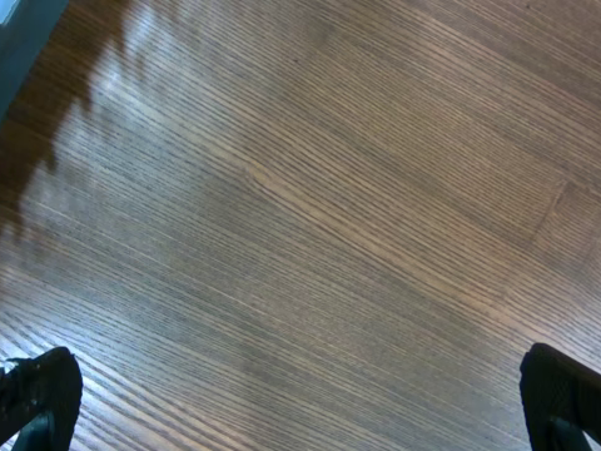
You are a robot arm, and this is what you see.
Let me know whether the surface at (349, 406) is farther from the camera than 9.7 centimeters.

Yes.

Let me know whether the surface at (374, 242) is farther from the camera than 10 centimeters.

Yes.

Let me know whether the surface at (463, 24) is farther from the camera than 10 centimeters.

Yes.

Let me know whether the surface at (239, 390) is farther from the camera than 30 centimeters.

No.

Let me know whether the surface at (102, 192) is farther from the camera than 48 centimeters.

No.

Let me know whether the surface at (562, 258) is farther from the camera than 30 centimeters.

No.

